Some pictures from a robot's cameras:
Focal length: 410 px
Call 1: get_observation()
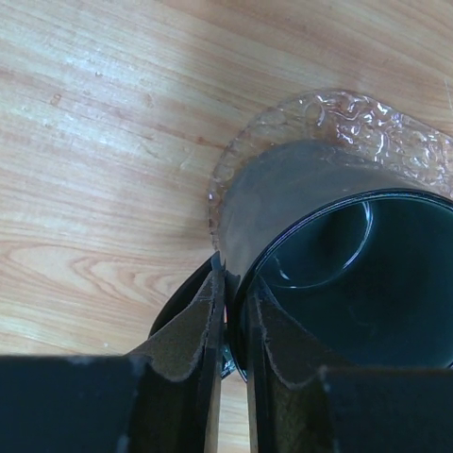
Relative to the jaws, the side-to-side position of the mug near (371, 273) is 6.5 centimeters right.
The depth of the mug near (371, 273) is 19.8 centimeters.
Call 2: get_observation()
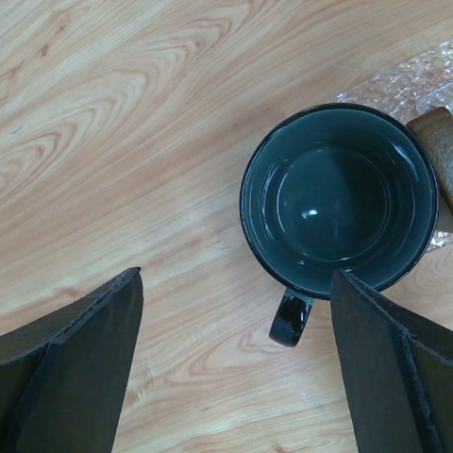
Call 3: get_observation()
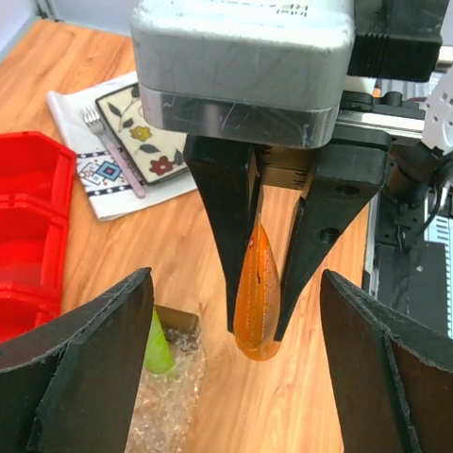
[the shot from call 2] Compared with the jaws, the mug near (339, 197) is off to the right.
